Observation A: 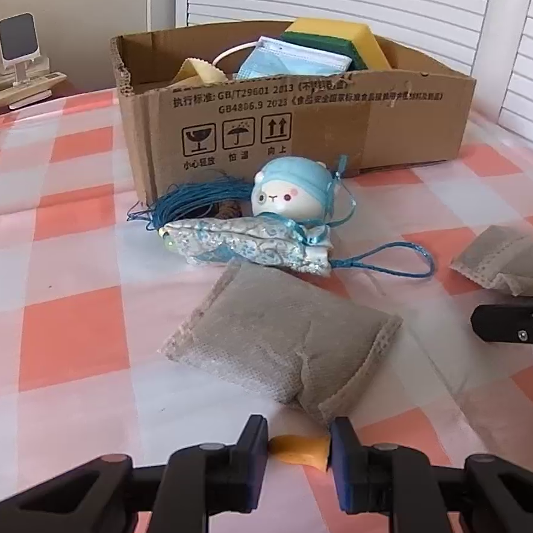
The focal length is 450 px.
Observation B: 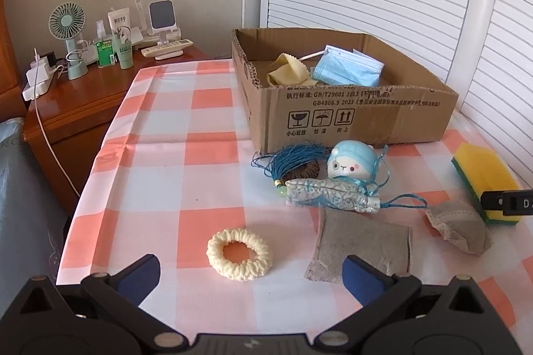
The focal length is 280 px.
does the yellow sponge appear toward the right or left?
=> right
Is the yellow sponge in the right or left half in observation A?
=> right
